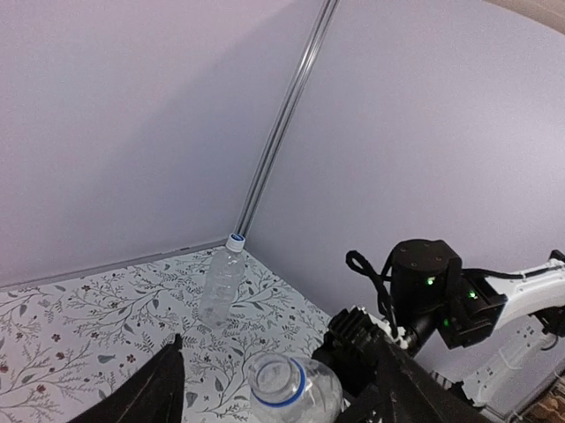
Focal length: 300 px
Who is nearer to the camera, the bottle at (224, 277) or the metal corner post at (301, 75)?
the bottle
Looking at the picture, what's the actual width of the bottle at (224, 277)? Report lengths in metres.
0.062 metres
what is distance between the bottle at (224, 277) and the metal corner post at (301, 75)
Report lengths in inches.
23.8 inches
